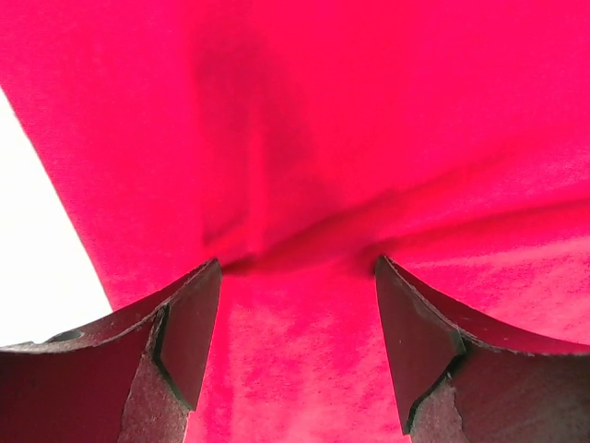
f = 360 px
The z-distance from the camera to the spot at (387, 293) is 13 cm.
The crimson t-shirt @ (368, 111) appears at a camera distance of 12 cm.
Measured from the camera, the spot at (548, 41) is 11 cm away.
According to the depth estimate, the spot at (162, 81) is 12 cm from the camera.
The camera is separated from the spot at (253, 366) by 19 cm.
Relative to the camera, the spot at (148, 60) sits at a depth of 12 cm.
